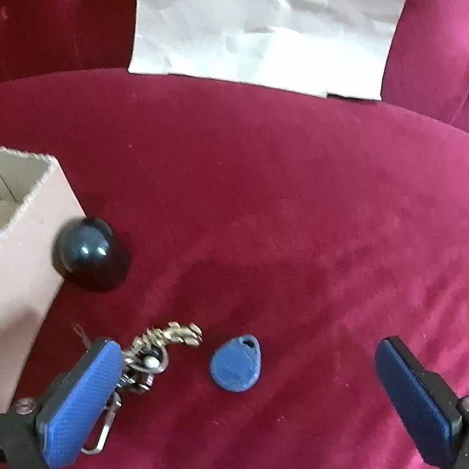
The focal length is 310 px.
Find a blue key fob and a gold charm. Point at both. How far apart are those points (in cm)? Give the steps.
Blue key fob: pixel (236, 364), depth ≈ 16.0 cm
Gold charm: pixel (156, 349), depth ≈ 16.1 cm
Gap across the image ≈ 4.6 cm
Depth gap = 16.1 - 16.0 = 0.1 cm
Distance = sqrt(gap across the image^2 + depth gap^2) = sqrt(4.6^2 + 0.1^2) = 4.6 cm
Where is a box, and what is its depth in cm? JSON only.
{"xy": [19, 274], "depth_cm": 13.4}
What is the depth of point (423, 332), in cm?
17.7
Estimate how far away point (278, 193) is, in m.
0.226
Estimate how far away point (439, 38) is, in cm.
24.7
